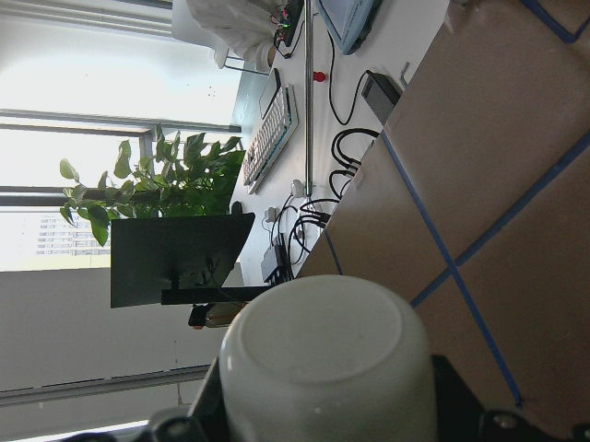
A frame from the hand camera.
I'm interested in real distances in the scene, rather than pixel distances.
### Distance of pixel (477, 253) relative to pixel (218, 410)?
In the real scene, pixel (218, 410) and pixel (477, 253) are separated by 0.419 metres, point to point.

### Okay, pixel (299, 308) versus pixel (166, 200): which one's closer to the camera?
In the comparison between pixel (299, 308) and pixel (166, 200), the closer to the camera is pixel (299, 308).

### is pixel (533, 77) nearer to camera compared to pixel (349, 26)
yes

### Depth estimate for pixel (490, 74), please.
The depth of pixel (490, 74) is 0.456 metres.

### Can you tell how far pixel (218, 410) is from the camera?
Looking through the camera, pixel (218, 410) is about 0.121 metres away.

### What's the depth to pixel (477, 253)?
Looking through the camera, pixel (477, 253) is about 0.476 metres away.

